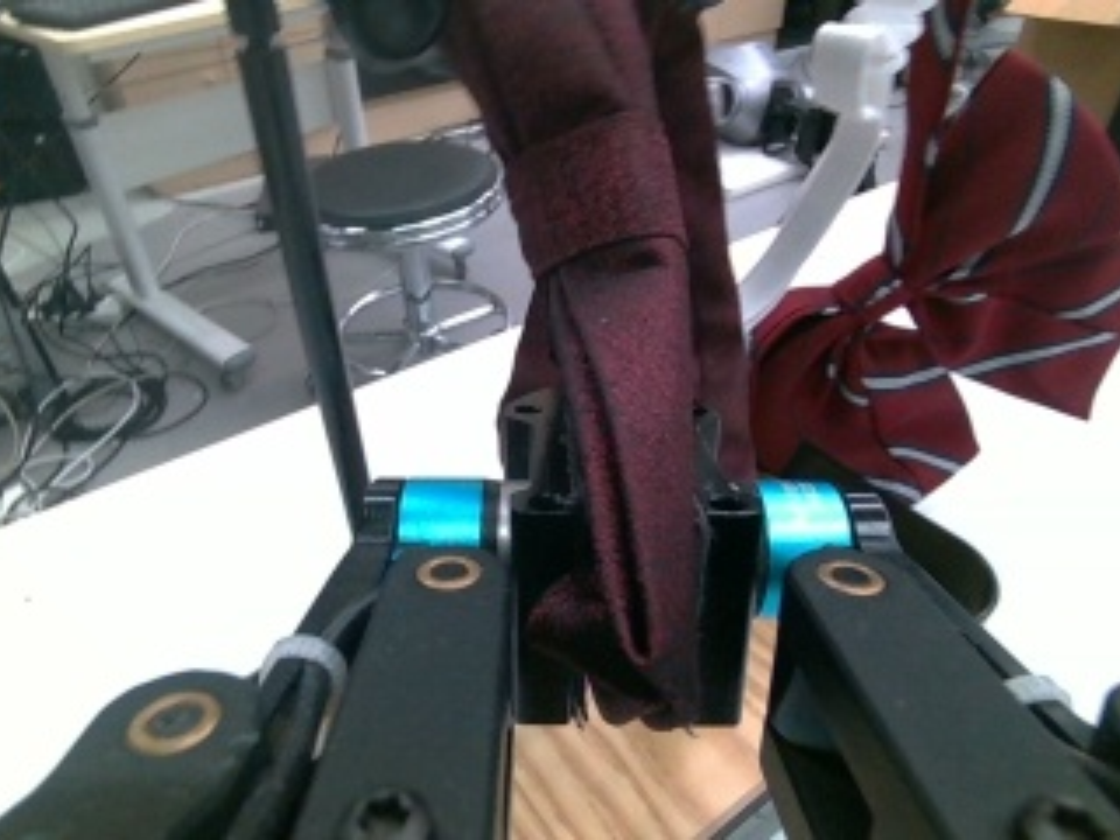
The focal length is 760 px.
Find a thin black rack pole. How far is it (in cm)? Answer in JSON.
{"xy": [260, 92], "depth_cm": 12.0}
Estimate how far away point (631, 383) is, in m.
0.083
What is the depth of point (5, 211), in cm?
216.9
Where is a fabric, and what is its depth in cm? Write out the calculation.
Location: (1013, 271)
Edges: (820, 451), (1087, 113)
Span in pixels = sqrt((1087 - 820)^2 + (451 - 113)^2) = 431 px
Actual span ≈ 11.8 cm
Distance = focal length * actual span / span in pixels = 760 * 11.8 / 431 = 20.8 cm
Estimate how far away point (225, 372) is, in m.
1.448
